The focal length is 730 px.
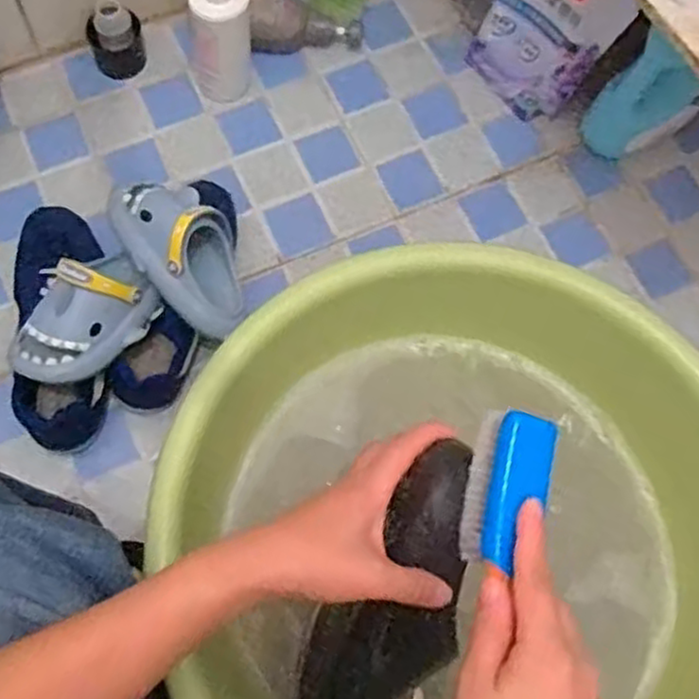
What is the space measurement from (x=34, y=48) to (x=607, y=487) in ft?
2.668

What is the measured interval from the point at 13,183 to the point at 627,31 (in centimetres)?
71.9

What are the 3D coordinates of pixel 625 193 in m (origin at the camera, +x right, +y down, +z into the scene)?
(0.345, -0.199, 0.949)

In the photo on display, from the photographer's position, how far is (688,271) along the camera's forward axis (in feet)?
3.056

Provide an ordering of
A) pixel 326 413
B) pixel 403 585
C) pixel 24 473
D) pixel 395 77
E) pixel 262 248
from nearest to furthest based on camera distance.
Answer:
pixel 403 585 → pixel 326 413 → pixel 24 473 → pixel 262 248 → pixel 395 77

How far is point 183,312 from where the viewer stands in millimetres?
744

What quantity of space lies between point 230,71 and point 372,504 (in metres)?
0.629

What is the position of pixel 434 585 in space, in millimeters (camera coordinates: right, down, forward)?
(46, 129, 417)

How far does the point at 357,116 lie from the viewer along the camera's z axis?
3.075 ft

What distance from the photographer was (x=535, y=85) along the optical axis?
915 millimetres

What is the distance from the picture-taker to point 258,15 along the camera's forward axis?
88.6 centimetres

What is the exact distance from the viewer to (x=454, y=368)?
62.7 cm

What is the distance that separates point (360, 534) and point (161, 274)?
1.355 feet

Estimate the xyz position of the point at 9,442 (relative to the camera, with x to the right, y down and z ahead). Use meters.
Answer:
(-0.364, 0.099, 0.762)

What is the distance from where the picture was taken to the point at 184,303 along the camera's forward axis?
738 mm

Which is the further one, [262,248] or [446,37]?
[446,37]

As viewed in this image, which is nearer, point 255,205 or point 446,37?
point 255,205

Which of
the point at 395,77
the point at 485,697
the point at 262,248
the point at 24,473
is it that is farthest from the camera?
the point at 395,77

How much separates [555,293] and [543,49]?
1.423ft

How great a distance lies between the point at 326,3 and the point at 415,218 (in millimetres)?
298

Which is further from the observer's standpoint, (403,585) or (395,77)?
(395,77)

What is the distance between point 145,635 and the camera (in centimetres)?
35.0

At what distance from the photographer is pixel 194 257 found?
0.732 m
